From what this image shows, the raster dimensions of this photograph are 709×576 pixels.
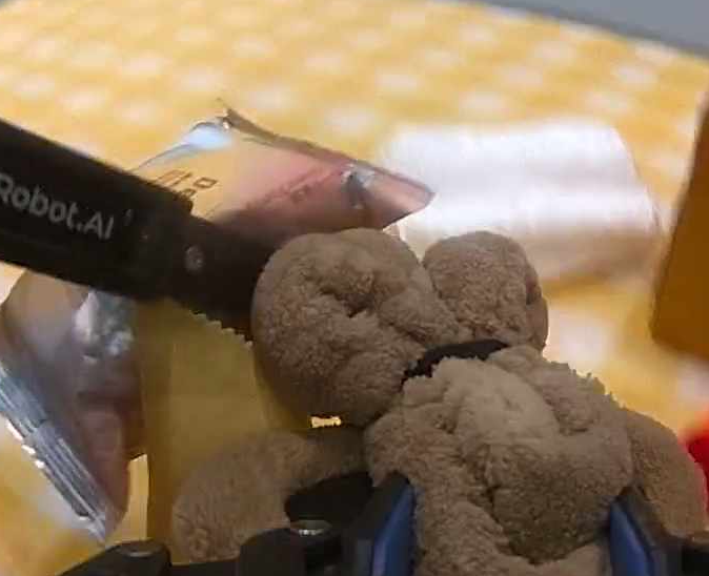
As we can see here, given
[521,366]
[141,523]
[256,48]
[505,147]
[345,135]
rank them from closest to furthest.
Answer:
[521,366]
[141,523]
[505,147]
[345,135]
[256,48]

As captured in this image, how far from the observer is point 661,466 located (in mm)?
132

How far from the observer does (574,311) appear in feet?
1.080

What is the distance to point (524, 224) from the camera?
1.080ft

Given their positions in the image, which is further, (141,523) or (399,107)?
(399,107)

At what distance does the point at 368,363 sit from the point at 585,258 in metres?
0.215

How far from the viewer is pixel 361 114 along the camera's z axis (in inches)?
18.62

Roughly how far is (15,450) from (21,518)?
0.109 feet

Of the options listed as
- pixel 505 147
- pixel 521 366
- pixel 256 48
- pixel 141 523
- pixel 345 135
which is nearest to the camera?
pixel 521 366

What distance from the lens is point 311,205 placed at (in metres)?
0.191

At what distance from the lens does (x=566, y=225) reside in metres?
0.329

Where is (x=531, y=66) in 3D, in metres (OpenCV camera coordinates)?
(0.118, -0.154, 0.520)

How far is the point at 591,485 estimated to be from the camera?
11.6 centimetres

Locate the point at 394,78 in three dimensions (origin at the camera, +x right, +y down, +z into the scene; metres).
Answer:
(0.024, -0.138, 0.510)

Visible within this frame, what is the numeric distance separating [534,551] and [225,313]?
80 mm

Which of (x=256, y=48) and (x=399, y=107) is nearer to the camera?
(x=399, y=107)

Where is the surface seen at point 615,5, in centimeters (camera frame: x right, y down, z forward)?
(56.1, -63.9, 161.9)

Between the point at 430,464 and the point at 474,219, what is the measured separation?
0.722 ft

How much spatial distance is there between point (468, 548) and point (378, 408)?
0.118 feet

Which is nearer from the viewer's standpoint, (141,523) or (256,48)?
(141,523)

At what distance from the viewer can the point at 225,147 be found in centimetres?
20.8

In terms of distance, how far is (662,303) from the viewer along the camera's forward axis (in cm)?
29.8

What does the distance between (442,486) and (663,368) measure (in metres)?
0.208
